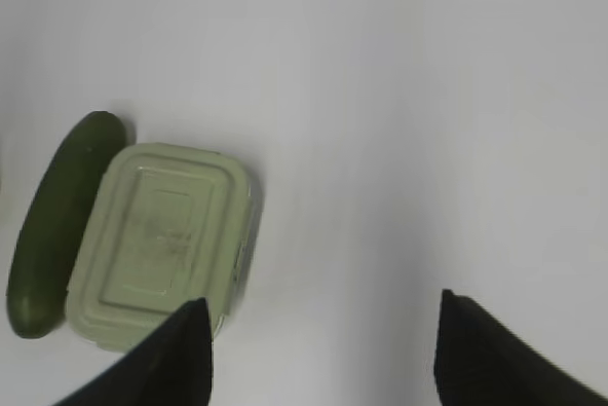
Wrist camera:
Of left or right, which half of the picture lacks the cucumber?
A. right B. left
A
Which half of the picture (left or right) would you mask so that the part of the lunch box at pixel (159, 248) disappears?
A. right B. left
B
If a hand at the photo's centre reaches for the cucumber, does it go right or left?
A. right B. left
B
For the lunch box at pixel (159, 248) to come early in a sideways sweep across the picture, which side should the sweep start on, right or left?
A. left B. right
A
